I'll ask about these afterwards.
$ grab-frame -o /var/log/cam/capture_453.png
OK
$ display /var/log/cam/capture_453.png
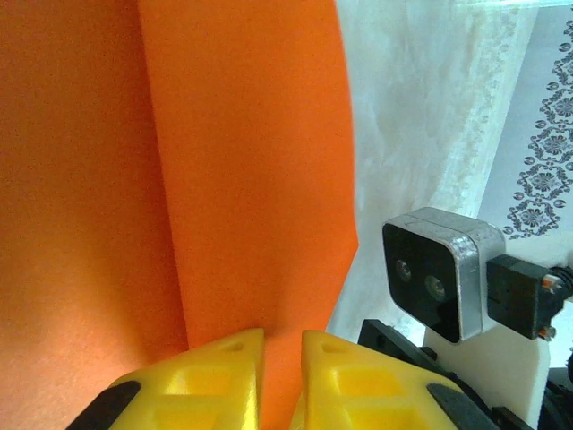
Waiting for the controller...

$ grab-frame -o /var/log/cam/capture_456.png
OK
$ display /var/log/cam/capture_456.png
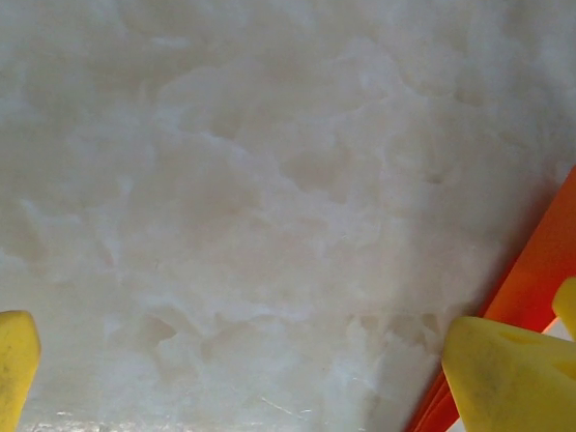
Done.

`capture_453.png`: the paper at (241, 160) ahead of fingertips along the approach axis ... 1.3cm
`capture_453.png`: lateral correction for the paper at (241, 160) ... left
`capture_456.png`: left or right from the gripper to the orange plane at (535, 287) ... right
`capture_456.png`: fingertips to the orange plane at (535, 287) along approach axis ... 9.1cm
